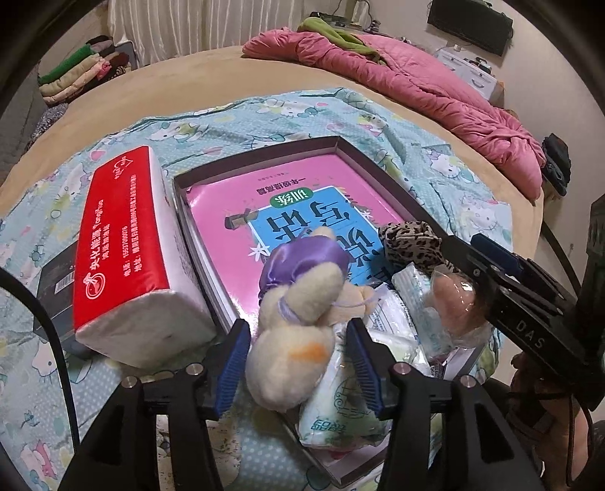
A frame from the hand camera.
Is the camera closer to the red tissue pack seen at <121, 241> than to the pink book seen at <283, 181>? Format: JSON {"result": true}
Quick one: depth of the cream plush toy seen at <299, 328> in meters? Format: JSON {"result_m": 0.108}
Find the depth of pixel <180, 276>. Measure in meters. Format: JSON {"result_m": 0.115}
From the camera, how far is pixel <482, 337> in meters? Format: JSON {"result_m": 0.118}
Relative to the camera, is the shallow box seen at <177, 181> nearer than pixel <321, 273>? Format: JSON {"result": false}
